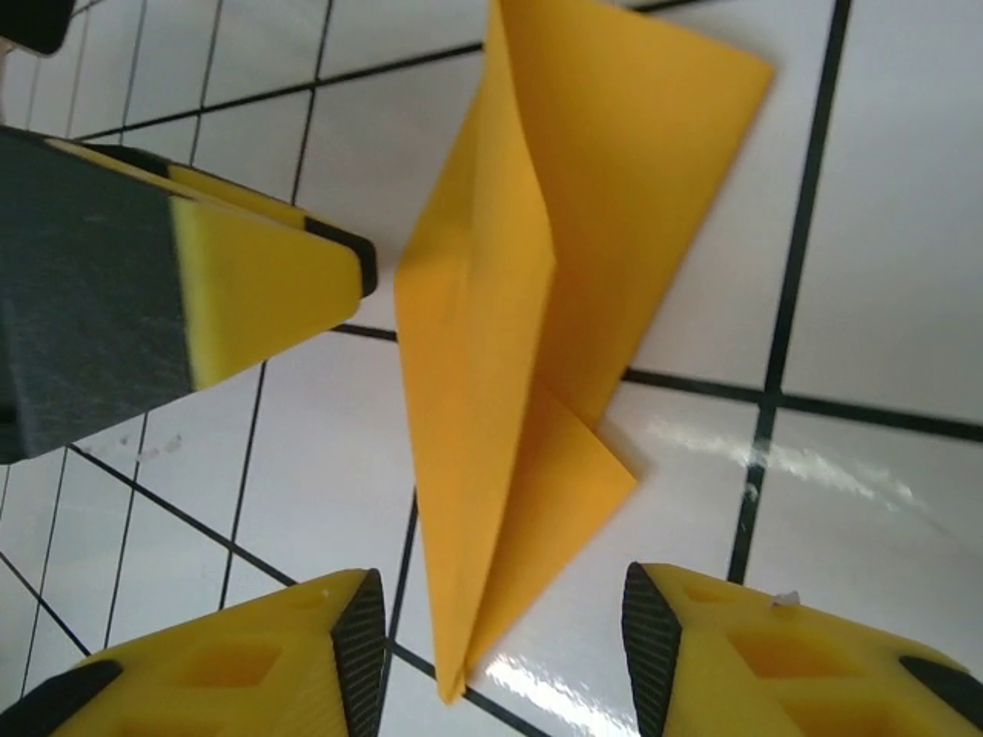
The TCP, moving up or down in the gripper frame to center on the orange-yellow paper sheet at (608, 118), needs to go 6.1 cm up.
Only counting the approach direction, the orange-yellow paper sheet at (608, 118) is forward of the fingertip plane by 11.2 cm.
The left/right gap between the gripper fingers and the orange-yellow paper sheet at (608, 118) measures 3.0 cm right.
